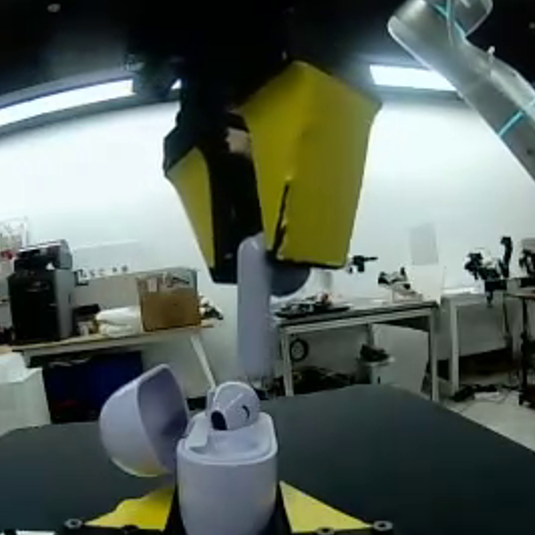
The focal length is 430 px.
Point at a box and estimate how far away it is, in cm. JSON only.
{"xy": [167, 294], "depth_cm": 245.7}
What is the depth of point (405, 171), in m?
3.114
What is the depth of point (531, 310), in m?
2.616
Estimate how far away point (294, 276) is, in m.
0.089
